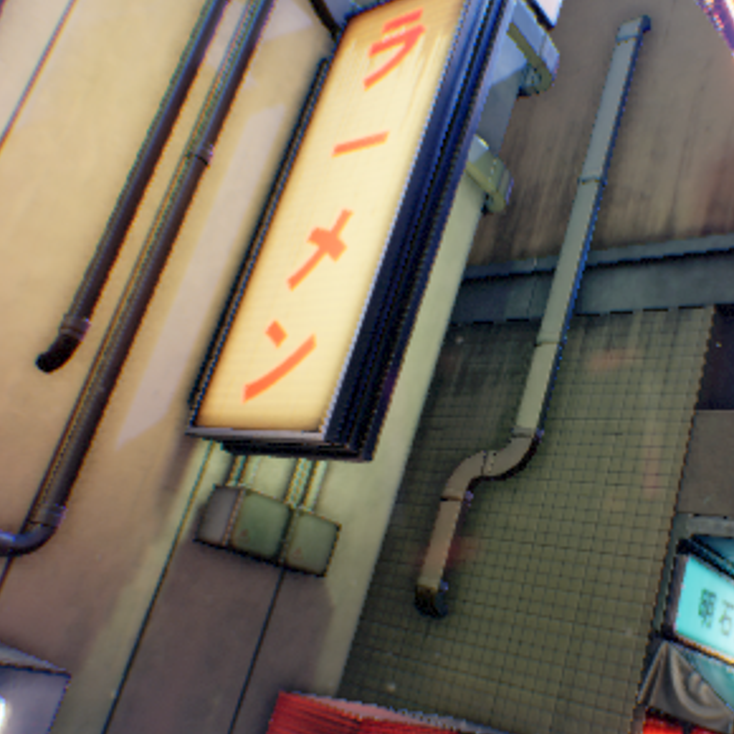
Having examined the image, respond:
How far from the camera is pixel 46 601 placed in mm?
5221

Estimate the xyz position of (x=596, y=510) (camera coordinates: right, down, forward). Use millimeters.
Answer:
(2260, 1413, 7600)

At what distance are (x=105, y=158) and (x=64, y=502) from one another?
2127mm

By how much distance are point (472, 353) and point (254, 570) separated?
455cm

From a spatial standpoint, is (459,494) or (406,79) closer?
(406,79)

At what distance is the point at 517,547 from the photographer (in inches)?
318

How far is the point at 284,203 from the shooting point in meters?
5.99

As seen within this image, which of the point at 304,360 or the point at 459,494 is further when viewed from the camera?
the point at 459,494

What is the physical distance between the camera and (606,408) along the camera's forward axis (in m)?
8.05

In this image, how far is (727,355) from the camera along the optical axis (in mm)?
8211

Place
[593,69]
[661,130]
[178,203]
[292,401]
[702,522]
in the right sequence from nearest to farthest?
[292,401]
[178,203]
[702,522]
[661,130]
[593,69]

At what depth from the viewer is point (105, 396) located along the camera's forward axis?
5.30 metres

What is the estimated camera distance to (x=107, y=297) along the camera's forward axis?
5568 millimetres

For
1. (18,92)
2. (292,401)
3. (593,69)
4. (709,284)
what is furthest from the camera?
(593,69)

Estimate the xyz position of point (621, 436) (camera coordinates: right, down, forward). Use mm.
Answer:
(2560, 701, 7762)

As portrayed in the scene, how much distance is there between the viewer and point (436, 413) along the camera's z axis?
9796 millimetres

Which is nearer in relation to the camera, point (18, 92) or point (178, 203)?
point (18, 92)

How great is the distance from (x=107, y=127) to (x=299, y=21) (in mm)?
1872

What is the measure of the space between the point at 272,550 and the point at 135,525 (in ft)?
2.88

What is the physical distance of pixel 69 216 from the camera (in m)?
5.45

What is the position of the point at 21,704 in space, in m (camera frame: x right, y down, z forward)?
(-1.59, 1.63, 4.17)

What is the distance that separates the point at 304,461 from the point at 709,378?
4062 millimetres

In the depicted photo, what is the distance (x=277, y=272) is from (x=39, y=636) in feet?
8.64
